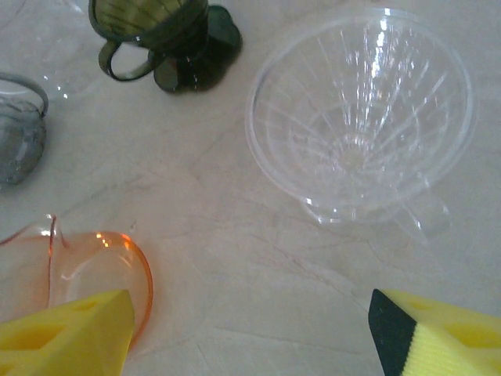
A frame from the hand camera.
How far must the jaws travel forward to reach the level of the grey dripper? 22.9 centimetres
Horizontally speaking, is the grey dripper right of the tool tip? no
